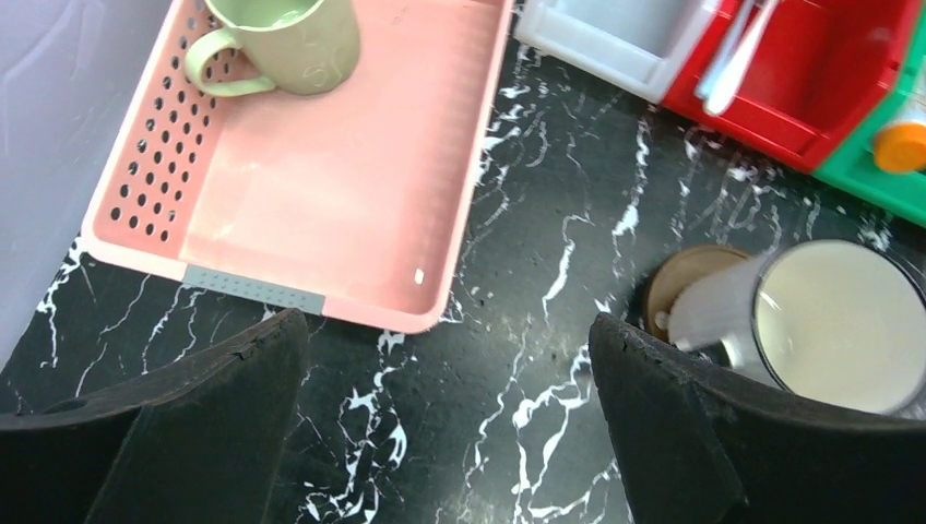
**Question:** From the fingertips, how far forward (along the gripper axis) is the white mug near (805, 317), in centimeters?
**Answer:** 4.1 cm more.

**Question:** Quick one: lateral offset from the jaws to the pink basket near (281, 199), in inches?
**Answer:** Should be 5.0 in to the left.

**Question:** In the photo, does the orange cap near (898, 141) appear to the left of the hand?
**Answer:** Nope

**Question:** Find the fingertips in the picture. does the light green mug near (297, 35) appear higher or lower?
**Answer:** In the picture, the light green mug near (297, 35) appears higher than the fingertips.

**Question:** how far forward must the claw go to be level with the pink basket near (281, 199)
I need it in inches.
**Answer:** Looks like 7.2 in.

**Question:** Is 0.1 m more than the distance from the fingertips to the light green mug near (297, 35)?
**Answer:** Nope

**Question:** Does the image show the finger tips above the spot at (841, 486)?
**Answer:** Yep.

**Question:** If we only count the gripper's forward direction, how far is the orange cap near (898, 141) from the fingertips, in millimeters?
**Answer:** Close to 170 mm.

